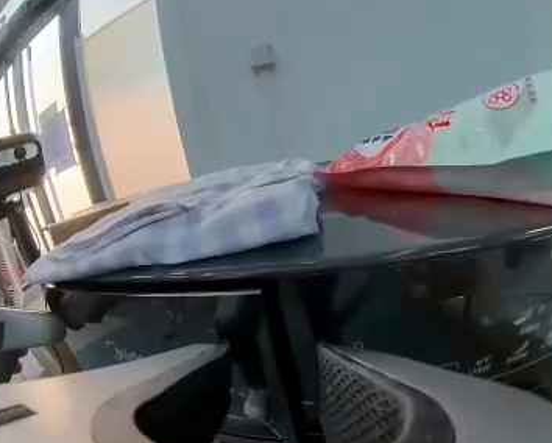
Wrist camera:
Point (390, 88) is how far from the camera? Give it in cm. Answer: Around 68.7 cm.
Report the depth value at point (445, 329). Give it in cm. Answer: I'd estimate 9.5 cm.
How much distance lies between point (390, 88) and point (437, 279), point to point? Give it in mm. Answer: Around 821 mm, point to point.
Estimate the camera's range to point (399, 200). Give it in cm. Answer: It's 15.2 cm away.
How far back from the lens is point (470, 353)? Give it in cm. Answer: Around 9.6 cm.
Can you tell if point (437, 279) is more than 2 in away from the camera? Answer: Yep.
